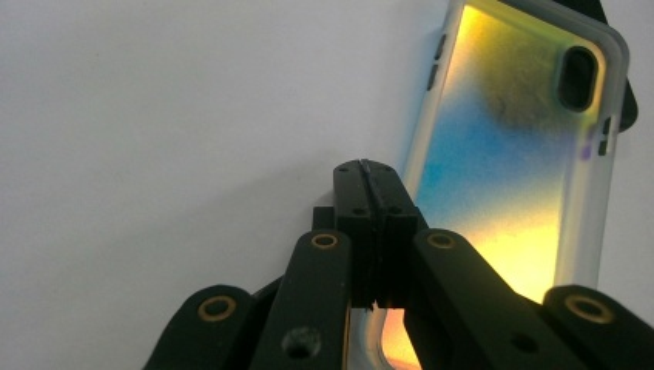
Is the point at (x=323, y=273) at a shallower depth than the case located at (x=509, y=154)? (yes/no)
yes
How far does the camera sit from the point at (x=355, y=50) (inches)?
Approximately 5.2 inches.
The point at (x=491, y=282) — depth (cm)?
Somewhere near 6.1 centimeters.
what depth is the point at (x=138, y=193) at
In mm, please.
I'd estimate 99 millimeters.
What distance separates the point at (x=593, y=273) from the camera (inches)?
Around 5.1 inches.
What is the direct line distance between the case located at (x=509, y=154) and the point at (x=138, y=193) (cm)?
Roughly 13.8 centimeters.
